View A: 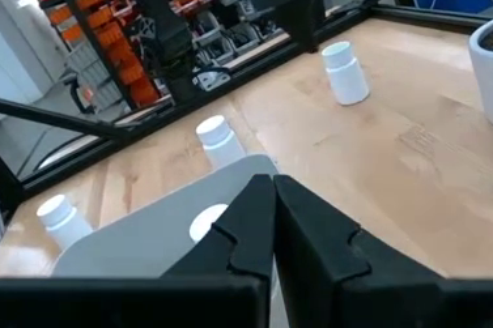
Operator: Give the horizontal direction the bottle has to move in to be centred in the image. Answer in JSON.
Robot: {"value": "left"}
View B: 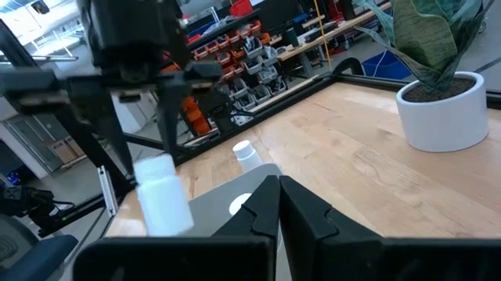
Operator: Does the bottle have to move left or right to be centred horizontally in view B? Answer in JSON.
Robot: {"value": "right"}
